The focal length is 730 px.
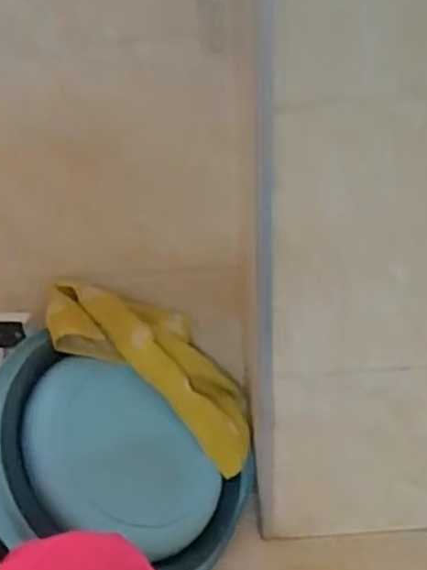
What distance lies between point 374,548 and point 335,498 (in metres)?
0.10

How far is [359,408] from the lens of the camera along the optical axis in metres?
0.82

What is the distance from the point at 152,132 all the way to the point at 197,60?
0.10 meters

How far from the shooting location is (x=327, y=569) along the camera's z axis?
2.984 feet

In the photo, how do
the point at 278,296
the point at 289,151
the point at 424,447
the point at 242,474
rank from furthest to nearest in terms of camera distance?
the point at 242,474 > the point at 424,447 > the point at 278,296 > the point at 289,151

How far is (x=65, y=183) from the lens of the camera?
92.0 cm

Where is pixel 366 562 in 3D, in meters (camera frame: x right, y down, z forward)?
(0.194, 0.350, 0.909)

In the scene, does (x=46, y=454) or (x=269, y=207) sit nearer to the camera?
(x=269, y=207)

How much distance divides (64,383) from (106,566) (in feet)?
1.40

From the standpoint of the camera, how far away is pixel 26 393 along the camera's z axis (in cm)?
84.8

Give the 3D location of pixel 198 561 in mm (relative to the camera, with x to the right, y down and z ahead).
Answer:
(-18, 344, 882)

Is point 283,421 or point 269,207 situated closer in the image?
point 269,207

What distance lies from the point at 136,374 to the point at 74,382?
3.40 inches

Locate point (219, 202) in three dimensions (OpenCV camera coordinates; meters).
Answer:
(0.006, -0.103, 0.945)

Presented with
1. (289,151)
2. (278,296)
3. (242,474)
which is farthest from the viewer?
(242,474)

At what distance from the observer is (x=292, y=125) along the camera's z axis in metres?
0.65

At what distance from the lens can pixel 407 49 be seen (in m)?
0.64

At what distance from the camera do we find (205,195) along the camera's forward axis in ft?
3.10

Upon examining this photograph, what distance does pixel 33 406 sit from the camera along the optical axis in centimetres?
82.9

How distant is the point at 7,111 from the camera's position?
0.88 metres

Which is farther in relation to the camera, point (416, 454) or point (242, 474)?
point (242, 474)

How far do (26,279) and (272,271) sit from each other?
0.38m

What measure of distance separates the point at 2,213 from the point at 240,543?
0.53 meters
